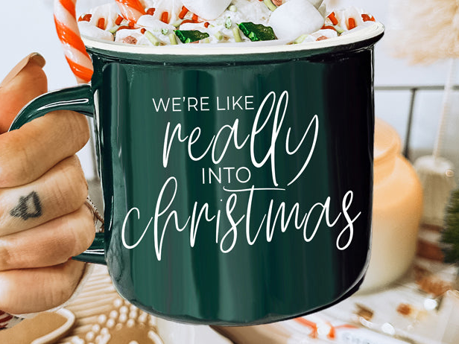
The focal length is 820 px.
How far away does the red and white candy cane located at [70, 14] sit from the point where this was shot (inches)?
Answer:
About 12.7 in from the camera.
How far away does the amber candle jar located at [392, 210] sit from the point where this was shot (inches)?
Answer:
About 16.0 in from the camera.
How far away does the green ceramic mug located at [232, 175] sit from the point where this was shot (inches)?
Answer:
About 9.6 in from the camera.
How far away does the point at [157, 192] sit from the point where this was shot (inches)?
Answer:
About 9.9 in from the camera.
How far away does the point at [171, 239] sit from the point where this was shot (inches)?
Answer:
About 10.0 in from the camera.
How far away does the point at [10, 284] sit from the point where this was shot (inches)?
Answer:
About 11.9 in from the camera.
